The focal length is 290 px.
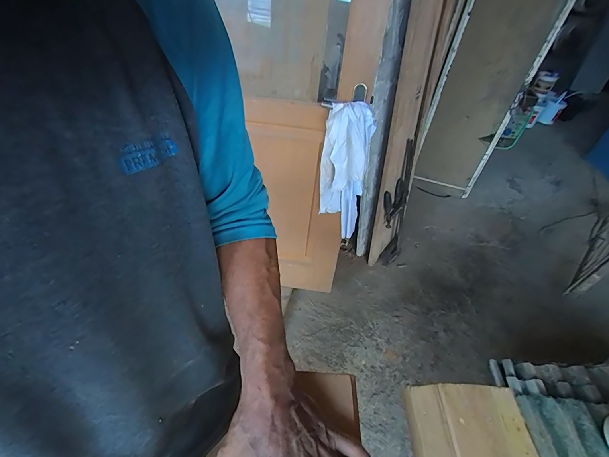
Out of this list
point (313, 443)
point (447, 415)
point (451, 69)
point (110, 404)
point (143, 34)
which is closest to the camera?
point (143, 34)

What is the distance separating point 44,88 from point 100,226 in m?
0.076

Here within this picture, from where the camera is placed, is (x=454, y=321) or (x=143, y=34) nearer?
(x=143, y=34)

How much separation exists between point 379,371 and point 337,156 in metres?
0.920

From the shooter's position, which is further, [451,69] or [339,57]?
[451,69]

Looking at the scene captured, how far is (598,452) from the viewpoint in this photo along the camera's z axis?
0.867 metres

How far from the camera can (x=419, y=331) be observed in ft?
4.628

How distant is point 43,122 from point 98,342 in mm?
146

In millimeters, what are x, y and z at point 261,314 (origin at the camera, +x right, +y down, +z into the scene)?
(-47, 95, 326)

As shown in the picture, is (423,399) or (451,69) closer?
(423,399)

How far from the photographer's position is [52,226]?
154 mm

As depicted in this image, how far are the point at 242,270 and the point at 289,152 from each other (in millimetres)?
857

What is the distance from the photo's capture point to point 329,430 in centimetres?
30.5

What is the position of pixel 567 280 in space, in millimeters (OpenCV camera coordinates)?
(1448, 284, 1619)

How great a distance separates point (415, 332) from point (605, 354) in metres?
0.770

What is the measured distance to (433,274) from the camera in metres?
1.623

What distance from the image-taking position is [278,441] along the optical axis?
279mm

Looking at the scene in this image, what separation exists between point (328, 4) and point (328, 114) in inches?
11.92

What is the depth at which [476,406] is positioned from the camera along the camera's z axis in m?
0.357

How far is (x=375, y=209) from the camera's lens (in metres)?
1.447

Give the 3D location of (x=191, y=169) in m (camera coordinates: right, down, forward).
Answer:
(-0.086, -0.045, 0.224)

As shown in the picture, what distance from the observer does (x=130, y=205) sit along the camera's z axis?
0.631 ft

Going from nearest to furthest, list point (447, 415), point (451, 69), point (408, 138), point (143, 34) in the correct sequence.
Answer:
point (143, 34), point (447, 415), point (408, 138), point (451, 69)
